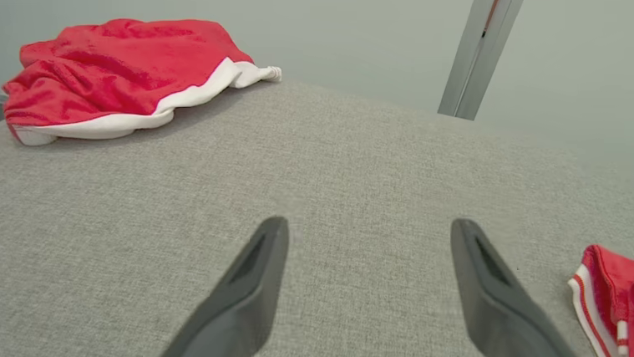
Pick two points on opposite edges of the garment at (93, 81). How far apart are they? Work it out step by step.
True size ≈ 21.1 cm
Edge pixels: (9, 95), (250, 57)
Size in the image = √((250 - 9)² + (95 - 57)²) = 244 px
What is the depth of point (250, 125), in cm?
33.7
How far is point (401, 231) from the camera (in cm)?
26.3
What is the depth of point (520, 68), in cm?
70.2
